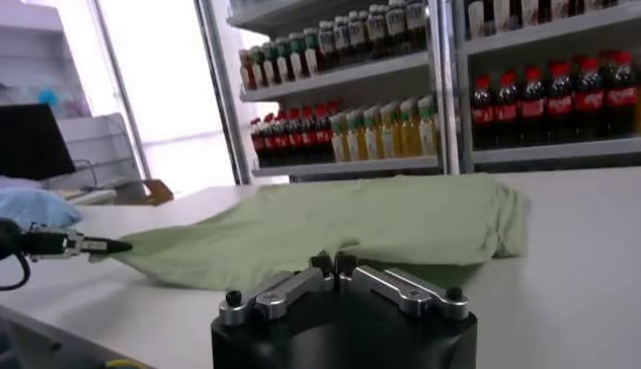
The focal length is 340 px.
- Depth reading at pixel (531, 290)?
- 30.9 centimetres
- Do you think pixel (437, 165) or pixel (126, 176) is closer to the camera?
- pixel (437, 165)
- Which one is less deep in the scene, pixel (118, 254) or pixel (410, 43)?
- pixel (118, 254)
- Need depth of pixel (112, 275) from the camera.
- 52.6 centimetres
